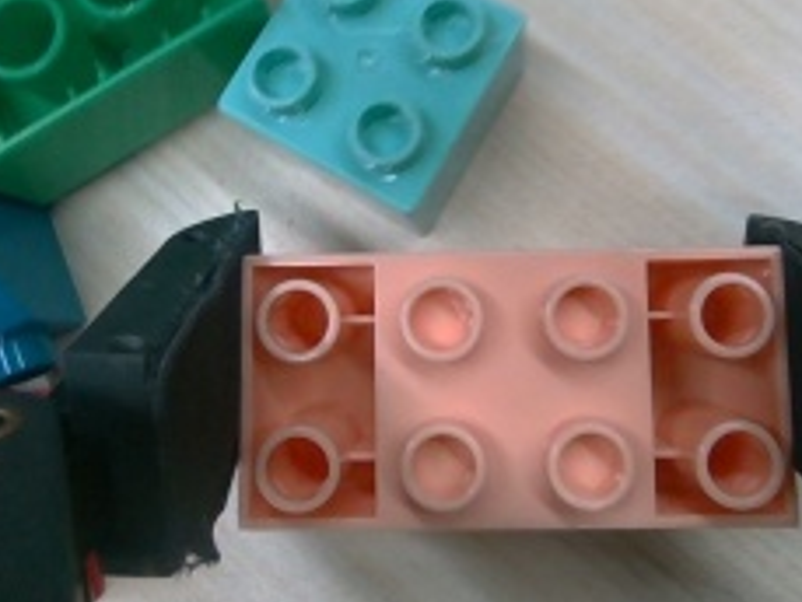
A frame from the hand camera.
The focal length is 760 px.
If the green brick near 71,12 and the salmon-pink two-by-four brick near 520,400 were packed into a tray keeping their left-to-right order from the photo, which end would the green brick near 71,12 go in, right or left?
left
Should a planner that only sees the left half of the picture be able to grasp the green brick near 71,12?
yes
